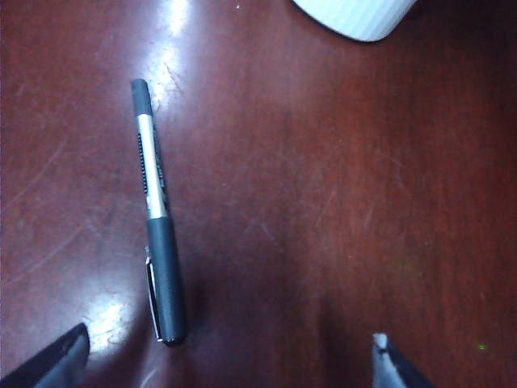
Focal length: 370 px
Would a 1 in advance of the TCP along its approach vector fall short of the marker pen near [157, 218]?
Yes
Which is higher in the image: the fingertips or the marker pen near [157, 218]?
The marker pen near [157, 218]
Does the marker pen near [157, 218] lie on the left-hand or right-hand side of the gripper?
left
